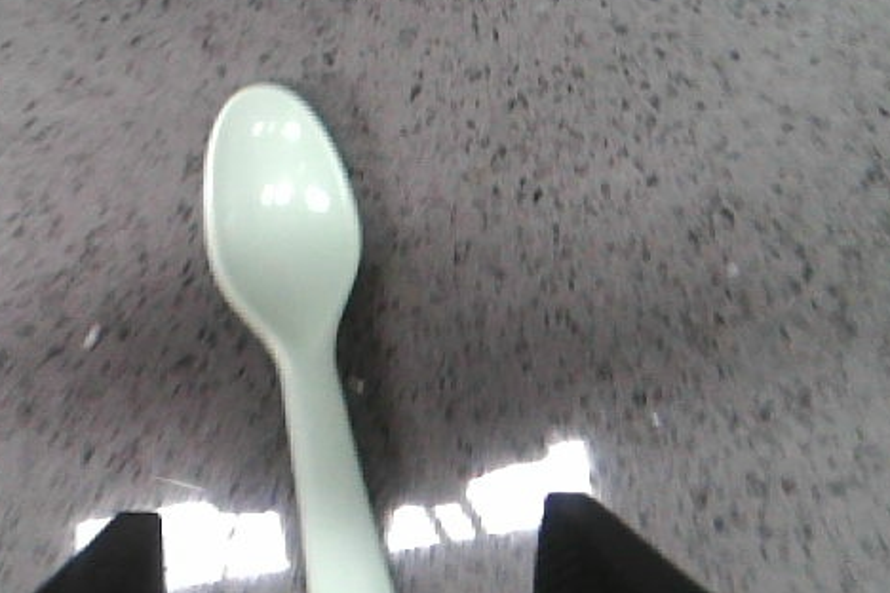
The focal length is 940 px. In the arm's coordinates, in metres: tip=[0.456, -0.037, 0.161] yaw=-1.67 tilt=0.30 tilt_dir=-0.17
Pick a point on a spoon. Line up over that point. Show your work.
Spoon: pixel (282, 225)
Spot straight below the gripper: (332, 429)
Offset right in the picture ≈ -0.012 m
Offset up in the picture ≈ 0.046 m
Picture right, in the arm's axes = (cos(yaw), sin(yaw)) = (cos(-1.67), sin(-1.67)) = (-0.099, -0.995)
Picture up, in the arm's axes = (-sin(yaw), cos(yaw)) = (0.995, -0.099)
Move = offset right × picture right + offset up × picture up = -0.012 × (-0.099, -0.995) + 0.046 × (0.995, -0.099) = (0.047, 0.007) m
Goal = tip + move = (0.456, -0.037) + (0.047, 0.007) = (0.503, -0.030) m
Length of the move = √(0.047² + 0.007²) = 0.048 m
Lined up already (within 0.02 m)? 0.048 ≥ 0.02, so no
